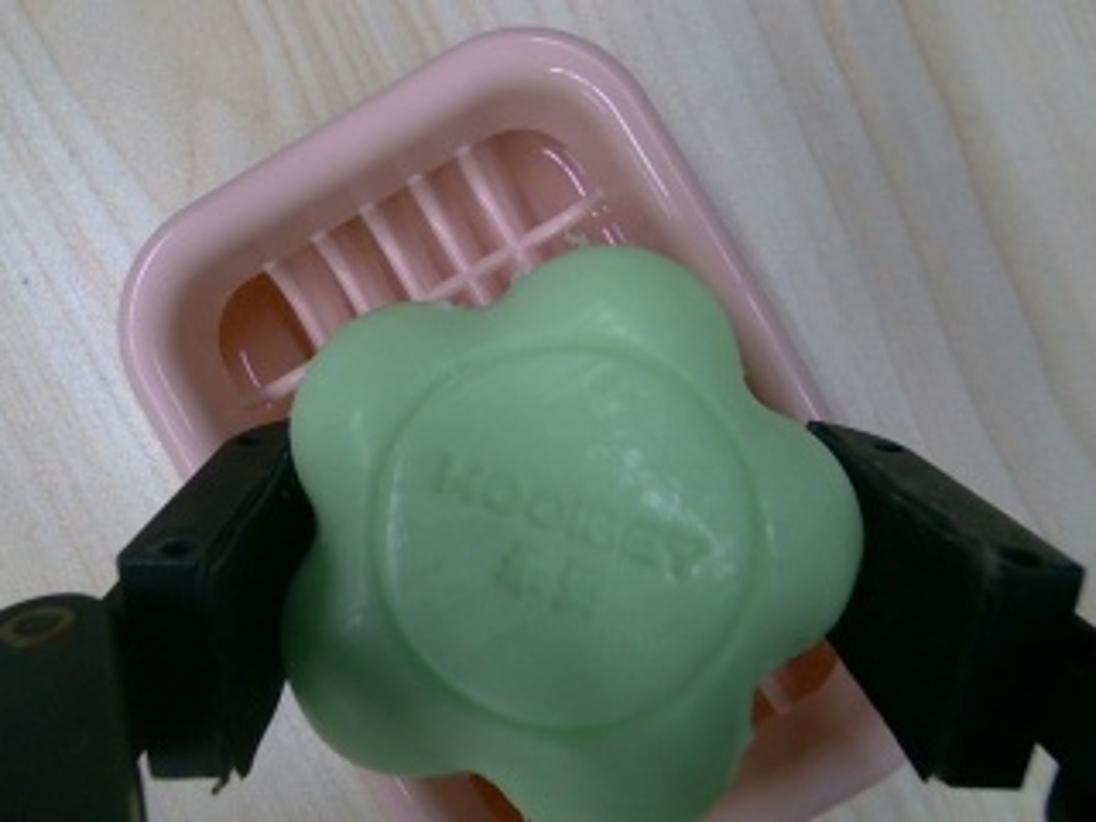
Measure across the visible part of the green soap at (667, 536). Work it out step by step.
Physical size ~ 5.5 cm
Opposite edges: (320, 536), (857, 536)
Apparent size = 857 - 320 = 537 px
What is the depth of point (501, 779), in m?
0.07
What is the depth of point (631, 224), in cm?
11.0
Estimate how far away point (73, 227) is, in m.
0.14
